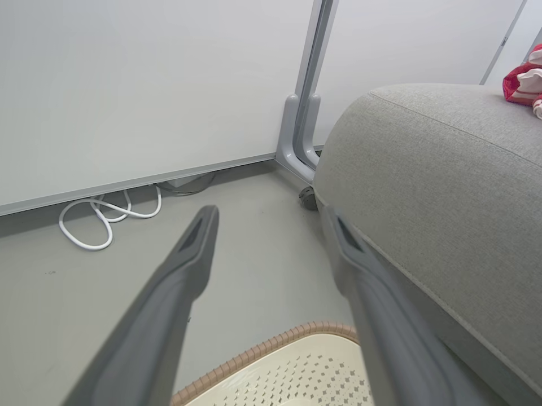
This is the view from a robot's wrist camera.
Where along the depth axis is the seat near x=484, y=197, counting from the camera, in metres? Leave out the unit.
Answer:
0.307
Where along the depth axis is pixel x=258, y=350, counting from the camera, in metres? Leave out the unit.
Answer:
0.265
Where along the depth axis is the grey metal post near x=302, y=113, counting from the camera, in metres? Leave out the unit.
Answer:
0.736
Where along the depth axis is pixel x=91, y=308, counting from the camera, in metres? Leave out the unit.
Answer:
0.429
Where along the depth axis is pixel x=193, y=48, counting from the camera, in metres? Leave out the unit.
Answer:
0.484
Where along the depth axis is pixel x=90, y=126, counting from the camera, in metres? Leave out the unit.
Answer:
0.464
